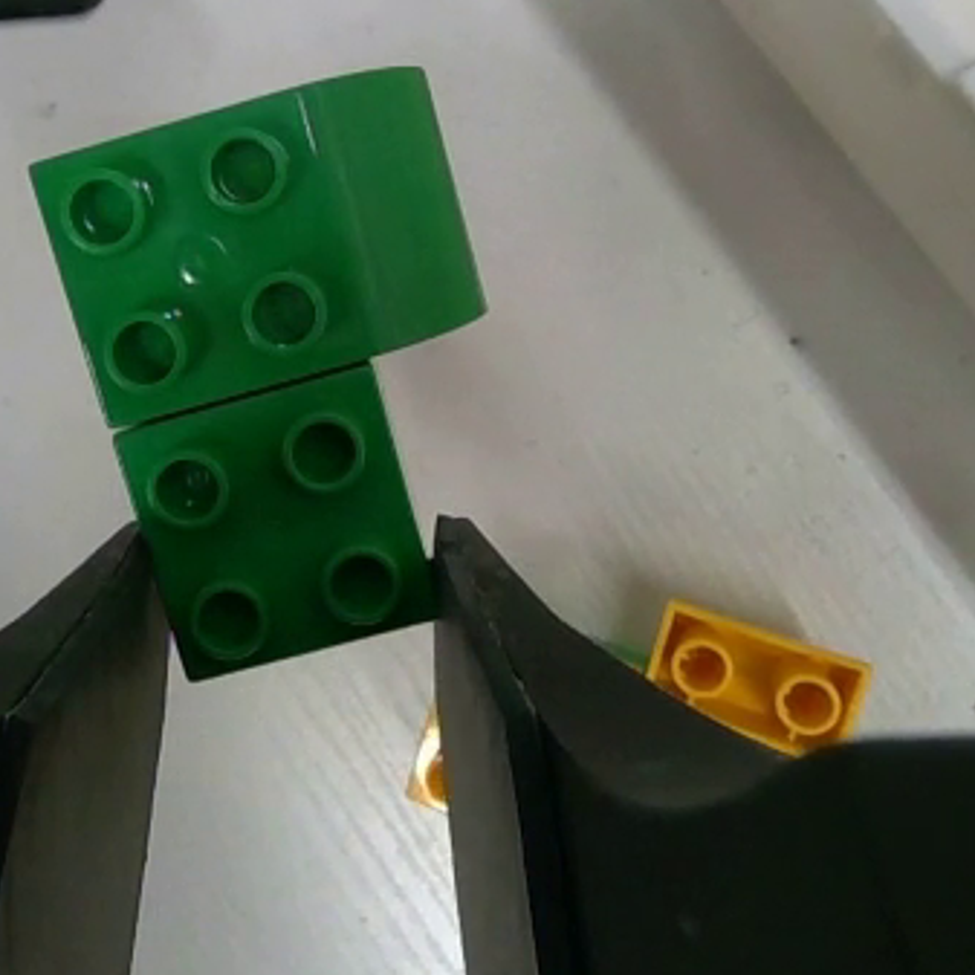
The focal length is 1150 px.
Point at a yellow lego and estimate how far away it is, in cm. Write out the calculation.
Location: (791, 695)
Opposite edges: (655, 650), (855, 717)
Size in pixels = √((855 − 655)² + (717 − 650)²) = 211 px
True size ≈ 3.1 cm
Depth = focal length × true size / size in pixels = 1150 × 3.1 / 211 = 16.9 cm
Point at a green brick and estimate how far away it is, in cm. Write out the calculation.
Location: (264, 244)
Opposite edges: (68, 299), (452, 189)
Size in pixels = √((452 − 68)² + (299 − 189)²) = 399 px
True size ≈ 4.6 cm
Depth = focal length × true size / size in pixels = 1150 × 4.6 / 399 = 13.3 cm
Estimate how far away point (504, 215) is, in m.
0.220
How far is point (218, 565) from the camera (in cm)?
13.1
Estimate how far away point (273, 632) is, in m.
0.133
